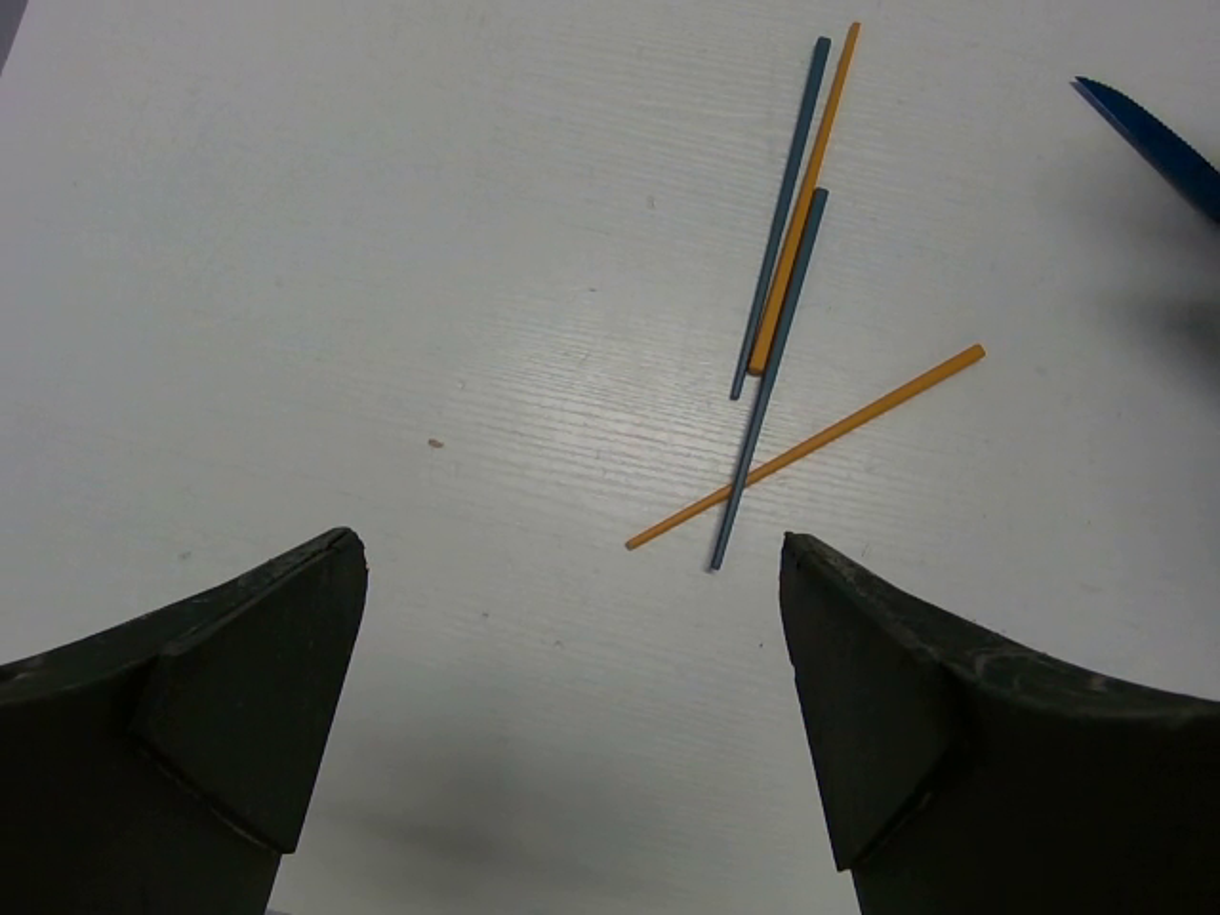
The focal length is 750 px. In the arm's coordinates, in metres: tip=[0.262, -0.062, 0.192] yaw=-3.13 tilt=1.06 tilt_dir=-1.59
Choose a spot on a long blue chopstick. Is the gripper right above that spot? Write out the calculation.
Long blue chopstick: pixel (820, 195)
Going straight down, the gripper lands at: (561, 576)
Gap right in the image ≈ 0.120 m
Gap up in the image ≈ 0.179 m
Image right, in the arm's axes = (cos(yaw), sin(yaw)) = (cos(-3.13), sin(-3.13)) = (-1.000, -0.012)
Image up, in the arm's axes = (-sin(yaw), cos(yaw)) = (0.012, -1.000)
Move = gap right · image right + gap up · image up = 0.120 · (-1.000, -0.012) + 0.179 · (0.012, -1.000) = (-0.118, -0.180) m
Goal = tip + move = (0.262, -0.062) + (-0.118, -0.180) = (0.144, -0.242) m
Distance to move = √((-0.118)² + (-0.180)²) = 0.215 m
Lined up (within 0.02 m)? 0.215 ≥ 0.02, so no
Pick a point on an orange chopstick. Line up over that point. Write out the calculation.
Orange chopstick: pixel (967, 357)
Going straight down, the gripper lands at: (561, 576)
Gap right in the image ≈ 0.185 m
Gap up in the image ≈ 0.099 m
Image right, in the arm's axes = (cos(yaw), sin(yaw)) = (cos(-3.13), sin(-3.13)) = (-1.000, -0.012)
Image up, in the arm's axes = (-sin(yaw), cos(yaw)) = (0.012, -1.000)
Move = gap right · image right + gap up · image up = 0.185 · (-1.000, -0.012) + 0.099 · (0.012, -1.000) = (-0.184, -0.101) m
Goal = tip + move = (0.262, -0.062) + (-0.184, -0.101) = (0.078, -0.163) m
Distance to move = √((-0.184)² + (-0.101)²) = 0.210 m
Lined up to begin with (within 0.02 m)? 0.210 ≥ 0.02, so no
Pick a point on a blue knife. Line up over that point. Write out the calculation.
Blue knife: pixel (1171, 166)
Going straight down, the gripper lands at: (561, 576)
Gap right in the image ≈ 0.293 m
Gap up in the image ≈ 0.197 m
Image right, in the arm's axes = (cos(yaw), sin(yaw)) = (cos(-3.13), sin(-3.13)) = (-1.000, -0.012)
Image up, in the arm's axes = (-sin(yaw), cos(yaw)) = (0.012, -1.000)
Move = gap right · image right + gap up · image up = 0.293 · (-1.000, -0.012) + 0.197 · (0.012, -1.000) = (-0.291, -0.201) m
Goal = tip + move = (0.262, -0.062) + (-0.291, -0.201) = (-0.029, -0.263) m
Distance to move = √((-0.291)² + (-0.201)²) = 0.354 m
Lined up to begin with (within 0.02 m)? 0.354 ≥ 0.02, so no
